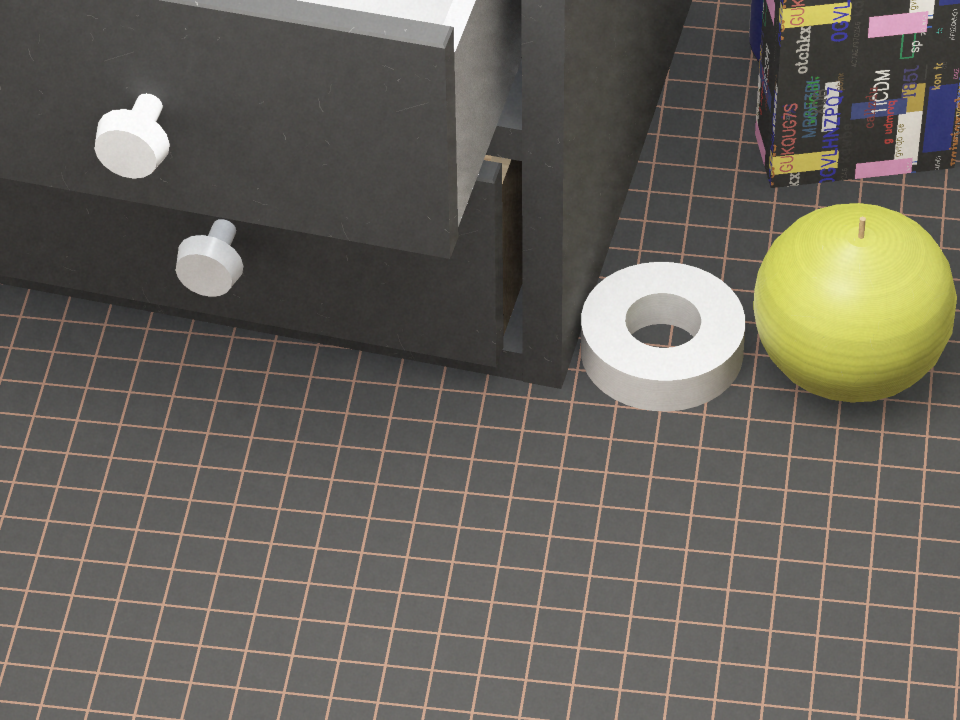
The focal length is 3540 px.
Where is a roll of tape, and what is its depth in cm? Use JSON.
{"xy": [656, 367], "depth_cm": 146.9}
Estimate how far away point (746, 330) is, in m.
1.509
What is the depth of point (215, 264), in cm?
142.7
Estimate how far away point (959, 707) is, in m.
1.371
